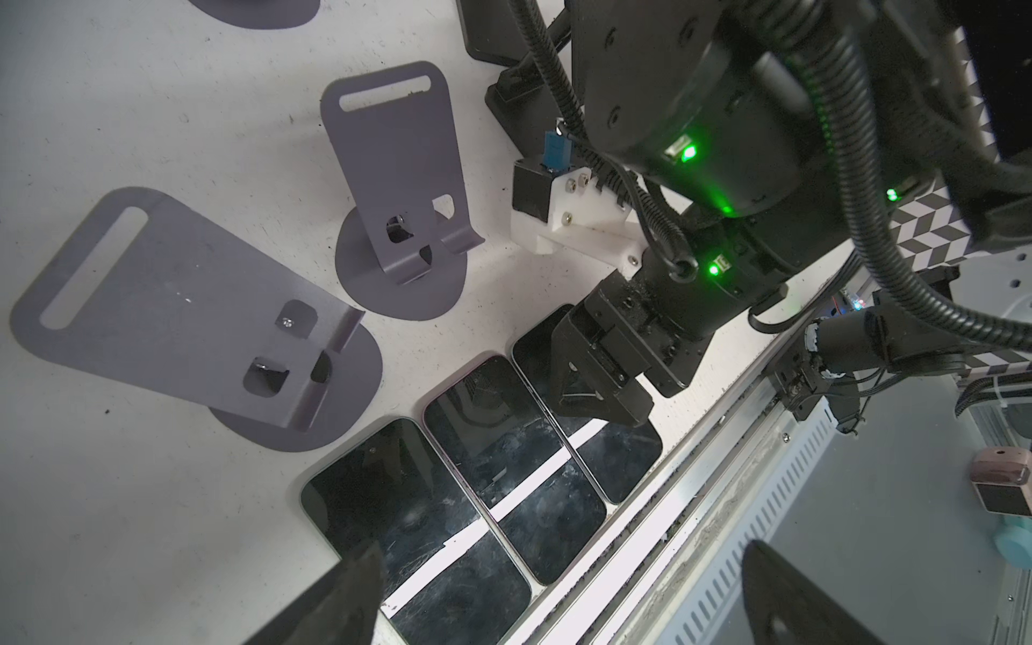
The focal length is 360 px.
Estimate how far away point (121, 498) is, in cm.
17.7
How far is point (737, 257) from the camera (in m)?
0.150
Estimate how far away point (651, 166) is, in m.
0.106
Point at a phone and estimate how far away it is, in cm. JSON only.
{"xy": [489, 424], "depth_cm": 25.8}
